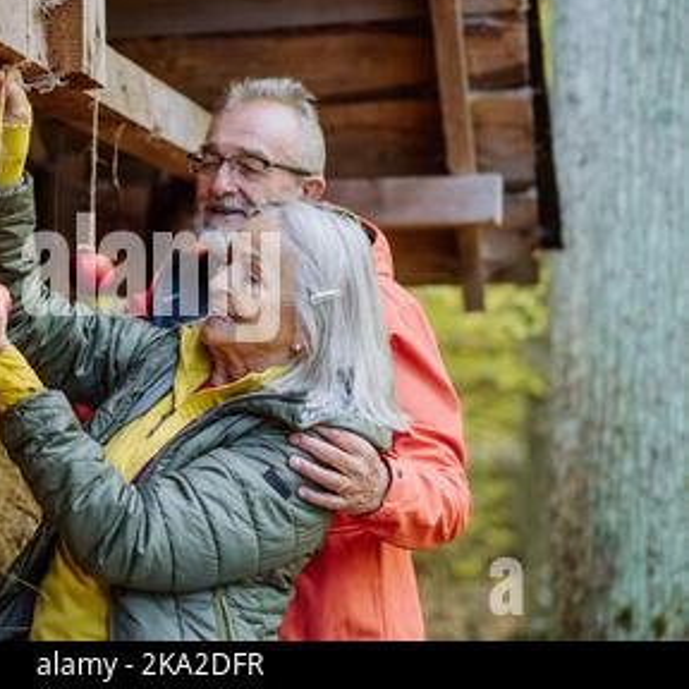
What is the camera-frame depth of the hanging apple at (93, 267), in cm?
346.3
